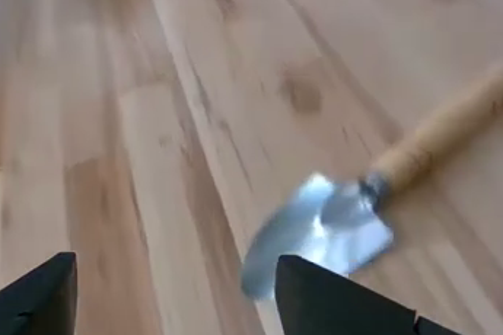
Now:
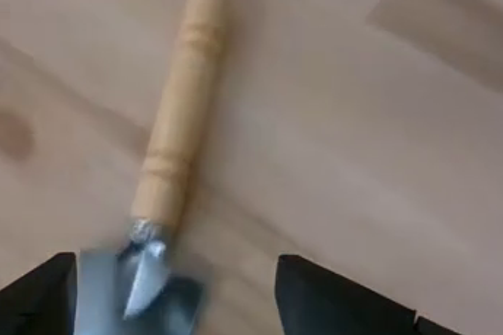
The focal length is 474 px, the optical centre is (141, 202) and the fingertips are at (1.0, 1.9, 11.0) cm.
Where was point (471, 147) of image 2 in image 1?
out of view
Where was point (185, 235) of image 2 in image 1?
[394, 206]
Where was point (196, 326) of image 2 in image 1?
[371, 261]
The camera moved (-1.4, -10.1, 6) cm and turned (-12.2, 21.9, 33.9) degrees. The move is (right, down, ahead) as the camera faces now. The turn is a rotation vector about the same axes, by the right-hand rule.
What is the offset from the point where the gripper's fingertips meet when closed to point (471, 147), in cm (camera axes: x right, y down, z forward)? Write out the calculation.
Same point in image 1: out of view, so can't triangulate
Depth by eye ≈ 16.3 cm
Right of the camera ≈ 11.5 cm
Down from the camera ≈ -1.9 cm
Offset = (right, down, depth) − fingertips = (11.5, -1.9, 16.3) − (1.0, 1.9, 11.0) = (10.5, -3.8, 5.3) cm
Between the fingers? no
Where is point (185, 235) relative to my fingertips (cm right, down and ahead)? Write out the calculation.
Same point in image 1: (394, 206)
Lens distortion: small
Without the rotation = (394, 206) rotated by (12.2, -21.9, -33.9) degrees = (142, 29)
Shift in y = 29 − 235 = -206 px
Pixels from centre = 29 − 202 = -173 px
Depth = (focal length × move down − pixels from centre × move ahead) / shift = (474 × (-10.1) − (-173) × 6) / (-206) = (-4787.4 − (-1038)) / (-206) = -3749.4 / (-206) = 18.2 cm
Right of the camera = (x − centre x) × depth / focal length = (185 − 141) × 18.2 / 474 = 1.7 cm
Down from the camera = (y − centre y) × depth / focal length = (235 − 202) × 18.2 / 474 = 1.3 cm
Offset = (right, down, depth) − fingertips = (1.7, 1.3, 18.2) − (1.0, 1.9, 11.0) = (0.7, -0.6, 7.2) cm
Between the fingers? no
